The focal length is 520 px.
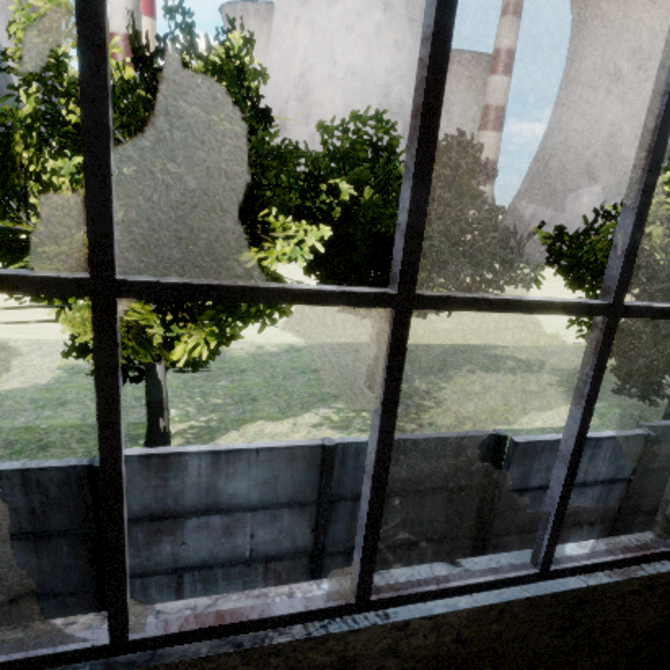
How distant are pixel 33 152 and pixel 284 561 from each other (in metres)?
8.46

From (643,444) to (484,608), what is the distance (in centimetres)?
818

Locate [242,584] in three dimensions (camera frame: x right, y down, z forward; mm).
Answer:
(-1353, 3673, 7415)

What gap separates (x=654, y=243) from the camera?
11.8 m

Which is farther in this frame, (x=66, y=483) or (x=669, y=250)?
(x=669, y=250)

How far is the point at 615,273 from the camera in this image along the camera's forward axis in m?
2.02

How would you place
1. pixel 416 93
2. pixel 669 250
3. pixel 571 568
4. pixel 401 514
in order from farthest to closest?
pixel 669 250
pixel 401 514
pixel 571 568
pixel 416 93

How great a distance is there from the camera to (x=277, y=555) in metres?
7.46

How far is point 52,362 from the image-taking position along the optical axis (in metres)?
20.0

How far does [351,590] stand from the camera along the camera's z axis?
2.10m

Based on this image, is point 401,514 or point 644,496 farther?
point 644,496

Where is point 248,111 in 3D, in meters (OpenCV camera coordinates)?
(-1.61, -4.16, 10.27)

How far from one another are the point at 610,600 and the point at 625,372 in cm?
1248

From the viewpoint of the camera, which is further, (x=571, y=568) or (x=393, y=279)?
(x=571, y=568)

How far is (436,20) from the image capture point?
5.11ft

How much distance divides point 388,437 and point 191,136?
9.51 m

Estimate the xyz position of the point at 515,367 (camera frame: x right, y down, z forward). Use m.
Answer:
(9.03, 1.69, 25.60)

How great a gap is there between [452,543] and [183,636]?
7.45 meters

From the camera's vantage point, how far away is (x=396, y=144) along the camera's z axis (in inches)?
649

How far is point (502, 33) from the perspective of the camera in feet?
259

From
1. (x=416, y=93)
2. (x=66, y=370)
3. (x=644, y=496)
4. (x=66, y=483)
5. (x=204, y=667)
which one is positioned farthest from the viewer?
(x=66, y=370)

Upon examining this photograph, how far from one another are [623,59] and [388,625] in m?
101

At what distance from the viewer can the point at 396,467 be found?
768cm
